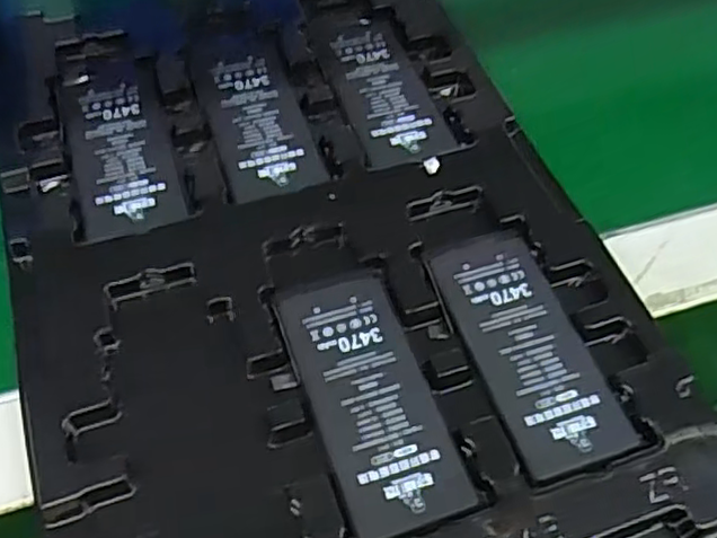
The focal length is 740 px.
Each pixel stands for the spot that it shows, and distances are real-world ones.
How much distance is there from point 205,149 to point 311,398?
128 millimetres

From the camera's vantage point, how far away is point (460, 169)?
325mm

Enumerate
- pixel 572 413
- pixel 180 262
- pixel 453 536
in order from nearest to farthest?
pixel 453 536, pixel 572 413, pixel 180 262

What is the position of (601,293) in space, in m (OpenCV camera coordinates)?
(0.096, 0.010, 0.294)

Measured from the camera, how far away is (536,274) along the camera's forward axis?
298mm

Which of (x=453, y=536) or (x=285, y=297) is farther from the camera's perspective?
(x=285, y=297)

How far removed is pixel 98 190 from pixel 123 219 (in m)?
0.020

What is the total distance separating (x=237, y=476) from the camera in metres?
0.251

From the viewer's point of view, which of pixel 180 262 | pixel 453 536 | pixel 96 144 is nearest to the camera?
pixel 453 536

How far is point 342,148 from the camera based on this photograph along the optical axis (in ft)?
1.095

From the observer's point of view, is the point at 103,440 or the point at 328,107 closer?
the point at 103,440

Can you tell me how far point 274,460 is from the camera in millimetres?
254

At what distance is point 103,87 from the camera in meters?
0.350

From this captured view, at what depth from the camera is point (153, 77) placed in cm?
35.2

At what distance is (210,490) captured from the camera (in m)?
0.247

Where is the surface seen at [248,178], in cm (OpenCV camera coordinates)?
(-4.8, -3.9, 32.1)

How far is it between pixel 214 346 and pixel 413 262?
84 mm

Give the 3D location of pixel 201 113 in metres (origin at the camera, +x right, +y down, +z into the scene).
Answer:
(-0.072, -0.072, 0.342)

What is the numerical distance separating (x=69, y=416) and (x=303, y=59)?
8.00 inches

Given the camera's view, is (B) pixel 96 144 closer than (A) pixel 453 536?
No

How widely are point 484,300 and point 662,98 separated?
2.163 feet

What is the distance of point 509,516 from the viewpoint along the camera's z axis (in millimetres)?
242

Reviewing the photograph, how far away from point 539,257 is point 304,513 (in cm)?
13.7
